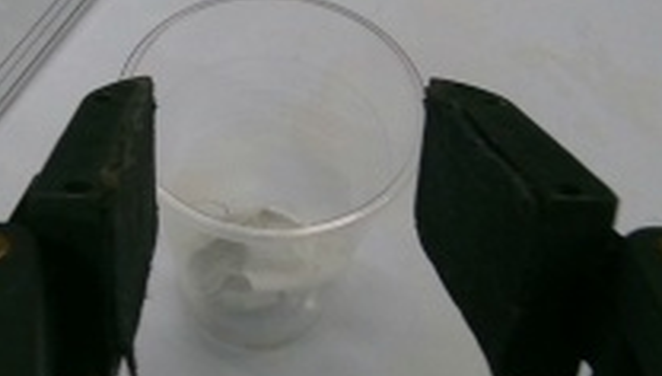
- point <291, 71>-point <619, 94> closer to camera: point <291, 71>
- point <447, 253> range from camera: 10 centimetres
- point <421, 4> distance from viewpoint: 31 centimetres
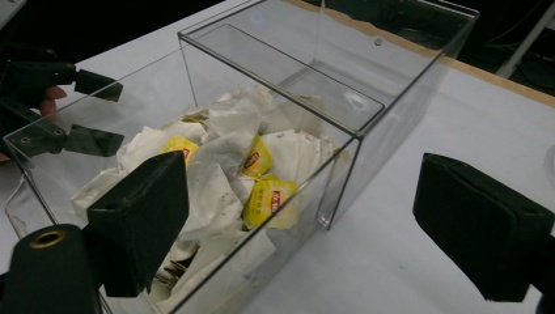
- point <191, 270>-the tea bags at <262, 190> closer to camera: point <191, 270>
- point <278, 199> range from camera: 18 centimetres
- point <187, 232> distance from viewpoint: 14 centimetres
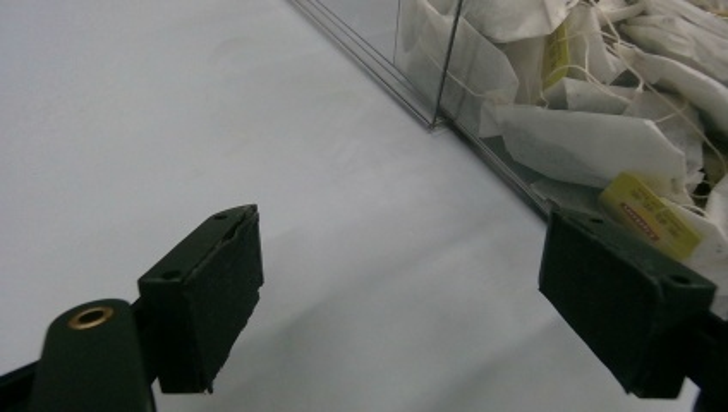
- point <510, 79>-the box wall at <378, 52> closer to camera: point <510, 79>
- point <416, 194> range from camera: 15 centimetres
- point <397, 100> distance from viewpoint: 18 centimetres
